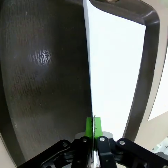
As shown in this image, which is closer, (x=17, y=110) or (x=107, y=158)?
(x=107, y=158)

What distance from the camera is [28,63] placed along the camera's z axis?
0.141 metres

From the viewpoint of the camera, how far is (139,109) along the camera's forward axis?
26.0cm

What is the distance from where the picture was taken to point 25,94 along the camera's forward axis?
151 mm

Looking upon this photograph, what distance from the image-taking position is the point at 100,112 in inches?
8.57

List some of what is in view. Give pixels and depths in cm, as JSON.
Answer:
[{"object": "tray floor", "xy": [45, 70], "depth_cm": 15.4}]

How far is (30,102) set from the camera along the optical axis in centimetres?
15.8

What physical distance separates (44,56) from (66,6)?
7.0 centimetres

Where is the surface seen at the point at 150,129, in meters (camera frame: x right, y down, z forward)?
(0.239, 0.163, 0.386)

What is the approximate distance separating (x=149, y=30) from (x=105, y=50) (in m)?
0.106

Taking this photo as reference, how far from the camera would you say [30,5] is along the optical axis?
0.118m

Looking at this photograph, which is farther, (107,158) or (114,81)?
(114,81)

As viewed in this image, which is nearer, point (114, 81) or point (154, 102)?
point (114, 81)

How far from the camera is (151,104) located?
0.321 meters

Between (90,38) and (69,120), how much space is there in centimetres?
13.1

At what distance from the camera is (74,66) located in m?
0.172

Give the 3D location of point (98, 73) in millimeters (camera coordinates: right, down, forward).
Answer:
(22, -16, 191)

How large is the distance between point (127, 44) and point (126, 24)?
32 mm
